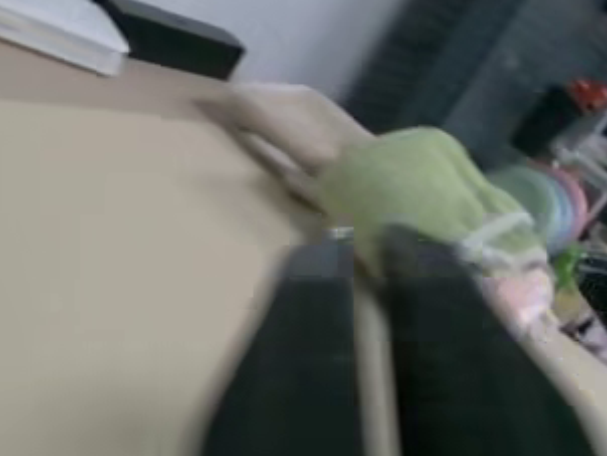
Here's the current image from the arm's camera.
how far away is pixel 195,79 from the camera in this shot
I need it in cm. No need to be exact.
It's 73 centimetres away.
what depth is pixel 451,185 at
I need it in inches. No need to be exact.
Looks like 22 inches.
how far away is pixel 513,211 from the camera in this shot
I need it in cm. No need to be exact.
57 centimetres from the camera.
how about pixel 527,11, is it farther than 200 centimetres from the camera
no
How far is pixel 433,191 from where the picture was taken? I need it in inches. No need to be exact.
That's 21 inches.
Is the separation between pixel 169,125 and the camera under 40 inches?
yes
